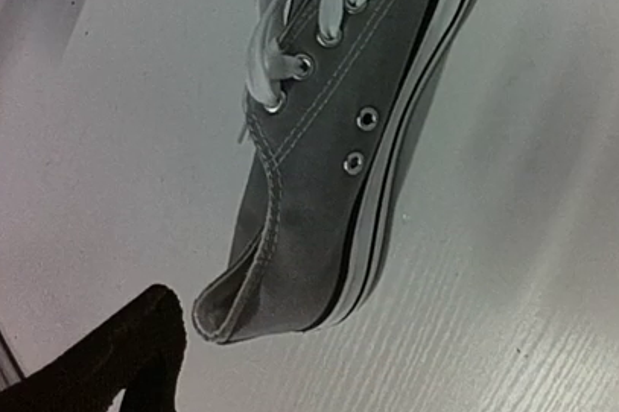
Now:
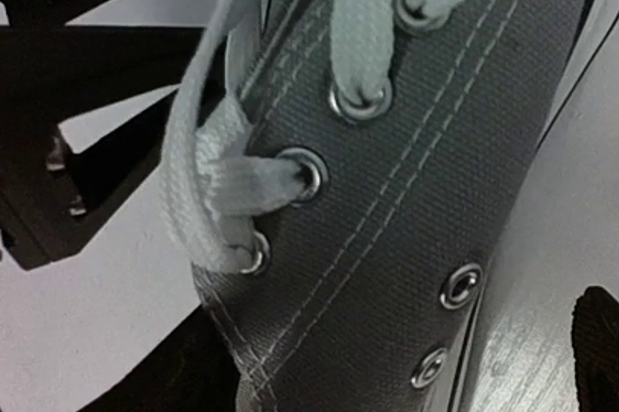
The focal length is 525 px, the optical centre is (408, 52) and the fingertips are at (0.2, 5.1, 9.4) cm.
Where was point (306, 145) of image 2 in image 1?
[306, 52]
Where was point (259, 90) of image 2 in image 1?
[287, 37]
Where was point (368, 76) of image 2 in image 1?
[333, 27]
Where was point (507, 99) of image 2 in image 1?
[388, 39]
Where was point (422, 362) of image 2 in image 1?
[348, 156]
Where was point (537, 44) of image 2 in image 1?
[402, 18]
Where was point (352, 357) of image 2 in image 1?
[316, 152]
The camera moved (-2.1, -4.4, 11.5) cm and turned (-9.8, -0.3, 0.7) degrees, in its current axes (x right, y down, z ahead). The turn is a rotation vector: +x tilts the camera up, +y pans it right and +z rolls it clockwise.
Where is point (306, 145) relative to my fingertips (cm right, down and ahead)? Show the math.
Match in image 1: (306, 52)
Lens distortion: small
With the camera's turn undone = (306, 52) rotated by (9.8, 0.3, -0.7) degrees = (307, -37)
Parallax in y = -37 - 145 = -182 px
Pixels from centre = -37 - 52 = -89 px
Depth = (focal length * move down - pixels from centre * move ahead) / parallax = (525 * (-4.4) - (-89) * 11.5) / (-182) = (-2310 - (-1023.5)) / (-182) = -1286.5 / (-182) = 7.1 cm
Right of the camera = (x - centre x) * depth / focal length = (306 - 408) * 7.1 / 525 = -1.4 cm
Down from the camera = (y - centre y) * depth / focal length = (145 - 52) * 7.1 / 525 = 1.3 cm
Offset = (right, down, depth) - fingertips = (-1.4, 1.3, 7.1) - (0.2, 5.1, 9.4) = (-1.6, -3.8, -2.3) cm
Between the fingers? no
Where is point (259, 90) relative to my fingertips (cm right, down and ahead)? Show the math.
Match in image 1: (287, 37)
Lens distortion: small
With the camera's turn undone = (287, 37) rotated by (9.8, 0.3, -0.7) degrees = (287, -53)
Parallax in y = -53 - 90 = -143 px
Pixels from centre = -53 - 52 = -105 px
Depth = (focal length * move down - pixels from centre * move ahead) / parallax = (525 * (-4.4) - (-105) * 11.5) / (-143) = (-2310 - (-1207.5)) / (-143) = -1102.5 / (-143) = 7.7 cm
Right of the camera = (x - centre x) * depth / focal length = (259 - 408) * 7.7 / 525 = -2.2 cm
Down from the camera = (y - centre y) * depth / focal length = (90 - 52) * 7.7 / 525 = 0.6 cm
Offset = (right, down, depth) - fingertips = (-2.2, 0.6, 7.7) - (0.2, 5.1, 9.4) = (-2.4, -4.5, -1.7) cm
Between the fingers? no
